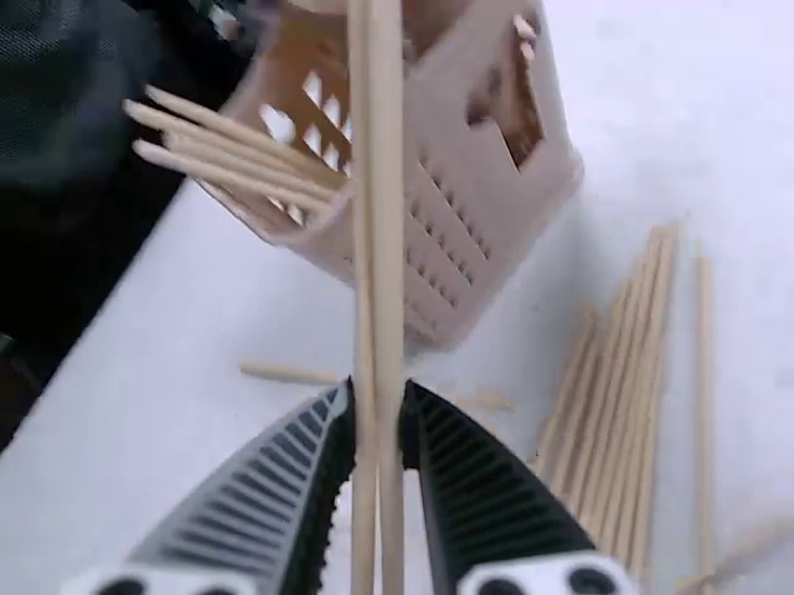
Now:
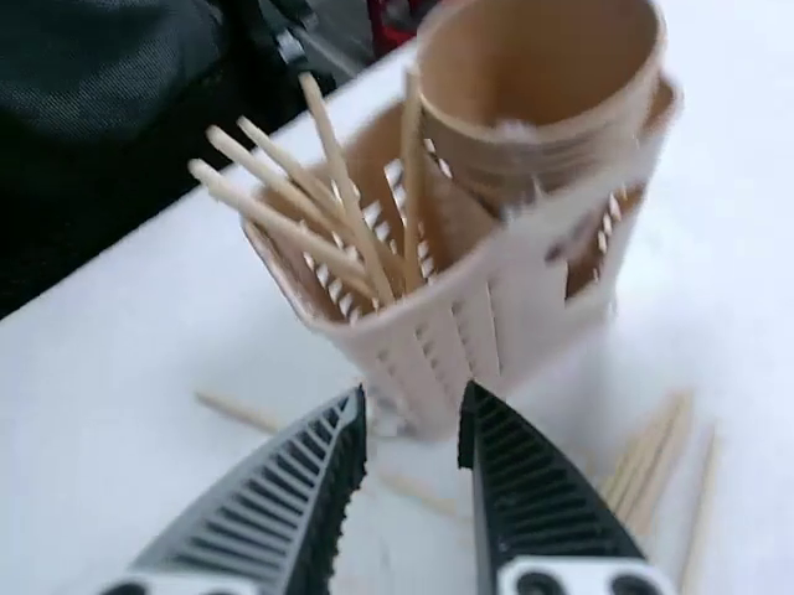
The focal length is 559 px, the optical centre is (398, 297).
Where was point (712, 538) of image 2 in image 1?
[723, 347]
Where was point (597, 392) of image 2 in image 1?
[585, 250]
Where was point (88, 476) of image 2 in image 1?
[169, 464]
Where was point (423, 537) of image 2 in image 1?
hidden
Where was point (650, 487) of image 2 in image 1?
[654, 319]
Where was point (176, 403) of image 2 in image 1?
[222, 381]
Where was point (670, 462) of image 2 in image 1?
[667, 292]
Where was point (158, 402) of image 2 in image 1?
[206, 385]
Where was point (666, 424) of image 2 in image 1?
[656, 258]
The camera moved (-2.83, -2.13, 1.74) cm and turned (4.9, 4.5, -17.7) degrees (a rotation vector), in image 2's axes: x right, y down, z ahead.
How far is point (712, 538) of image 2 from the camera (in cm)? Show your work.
Same point in image 1: (723, 347)
Lens distortion: small
Corrected for the turn = (723, 347) rotated by (-4.9, -4.5, 17.7) degrees = (636, 480)
Disparity in x = 636 − 712 = -76 px
Pixels from centre = 636 − 398 = 238 px
Depth = (focal length × move right − pixels from centre × move ahead) / disparity = (559 × (-2.83) − 238 × 1.74) / (-76) = (-1581.97 − 414.12) / (-76) = -1996.09 / (-76) = 26.3 cm
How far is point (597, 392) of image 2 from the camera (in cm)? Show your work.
Same point in image 1: (585, 250)
Lens distortion: small
Corrected for the turn = (585, 250) rotated by (-4.9, -4.5, 17.7) degrees = (536, 349)
Disparity in x = 536 − 597 = -61 px
Pixels from centre = 536 − 398 = 138 px
Depth = (focal length × move right − pixels from centre × move ahead) / disparity = (559 × (-2.83) − 138 × 1.74) / (-61) = (-1581.97 − 240.12) / (-61) = -1822.09 / (-61) = 29.9 cm
